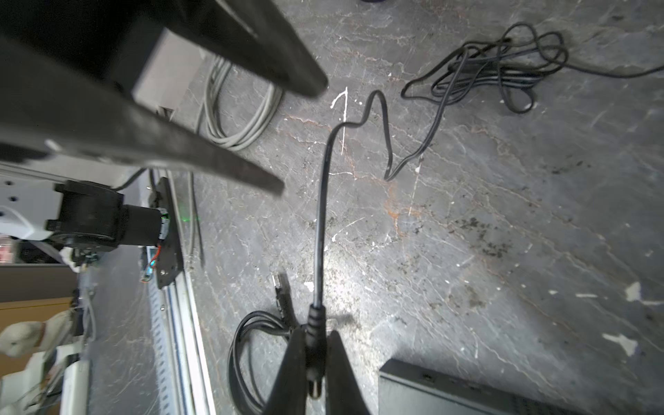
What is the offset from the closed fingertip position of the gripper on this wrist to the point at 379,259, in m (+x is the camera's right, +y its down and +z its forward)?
(0.053, -0.010, 0.101)

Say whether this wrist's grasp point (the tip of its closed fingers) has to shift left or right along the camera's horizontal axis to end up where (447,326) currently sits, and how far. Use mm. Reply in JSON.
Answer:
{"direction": "right", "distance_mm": 90}

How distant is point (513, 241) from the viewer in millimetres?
148

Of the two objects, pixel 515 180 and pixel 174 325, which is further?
pixel 174 325

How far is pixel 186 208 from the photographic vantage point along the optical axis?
0.403 meters

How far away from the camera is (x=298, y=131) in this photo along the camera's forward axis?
10.88 inches

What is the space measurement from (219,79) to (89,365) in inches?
26.18

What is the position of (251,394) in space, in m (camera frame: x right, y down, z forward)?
(-0.071, 0.189, 0.251)

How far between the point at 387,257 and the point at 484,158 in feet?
0.321

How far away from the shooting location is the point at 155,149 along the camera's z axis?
0.064 m

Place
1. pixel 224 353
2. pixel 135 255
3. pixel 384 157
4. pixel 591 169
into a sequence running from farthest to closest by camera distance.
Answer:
pixel 135 255 → pixel 224 353 → pixel 384 157 → pixel 591 169

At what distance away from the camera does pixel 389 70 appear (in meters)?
0.220

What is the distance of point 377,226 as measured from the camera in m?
0.201

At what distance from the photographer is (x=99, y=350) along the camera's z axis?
51.9cm

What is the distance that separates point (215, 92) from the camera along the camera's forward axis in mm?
404

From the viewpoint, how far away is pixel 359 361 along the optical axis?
0.626ft

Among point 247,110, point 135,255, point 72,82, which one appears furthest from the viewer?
point 135,255

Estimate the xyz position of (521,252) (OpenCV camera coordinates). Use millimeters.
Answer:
(127, 26, 145)

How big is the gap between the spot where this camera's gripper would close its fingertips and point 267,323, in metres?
0.159

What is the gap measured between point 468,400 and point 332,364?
0.371ft

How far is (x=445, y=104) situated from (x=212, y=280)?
0.334m

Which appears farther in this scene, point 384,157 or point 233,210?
point 233,210

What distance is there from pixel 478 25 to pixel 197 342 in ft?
1.463

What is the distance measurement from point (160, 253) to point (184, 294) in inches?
4.01

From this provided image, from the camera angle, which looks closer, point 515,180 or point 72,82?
point 72,82

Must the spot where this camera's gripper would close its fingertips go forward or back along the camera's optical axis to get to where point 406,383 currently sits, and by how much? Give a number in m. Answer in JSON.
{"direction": "forward", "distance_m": 0.054}

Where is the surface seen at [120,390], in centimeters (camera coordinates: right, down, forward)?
(-36.1, 31.4, 42.4)
